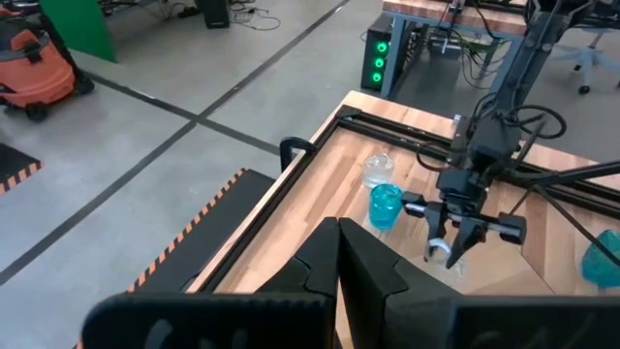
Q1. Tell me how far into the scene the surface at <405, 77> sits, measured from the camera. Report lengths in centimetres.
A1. Somewhere near 251.9 cm.

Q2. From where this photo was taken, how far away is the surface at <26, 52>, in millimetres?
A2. It's about 2127 mm away.

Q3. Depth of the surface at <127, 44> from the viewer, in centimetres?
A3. Depth: 311.7 cm.

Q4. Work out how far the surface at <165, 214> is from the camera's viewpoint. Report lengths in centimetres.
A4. Its depth is about 174.2 cm.

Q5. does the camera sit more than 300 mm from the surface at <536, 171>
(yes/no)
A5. Yes.

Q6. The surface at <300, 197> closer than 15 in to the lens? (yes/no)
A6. No.

